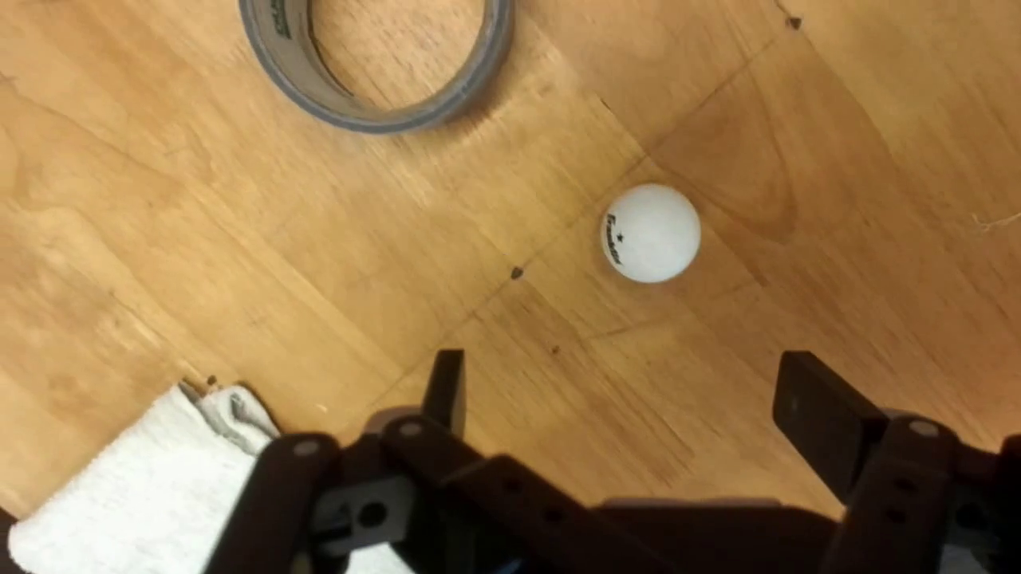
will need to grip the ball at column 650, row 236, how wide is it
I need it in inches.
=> Approximately 1.5 in.
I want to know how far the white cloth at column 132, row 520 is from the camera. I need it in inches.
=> The white cloth at column 132, row 520 sits about 12.1 in away.
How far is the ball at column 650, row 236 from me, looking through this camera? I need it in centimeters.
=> 22.8 cm.
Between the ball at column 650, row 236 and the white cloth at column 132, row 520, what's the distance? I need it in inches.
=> Looks like 11.9 in.
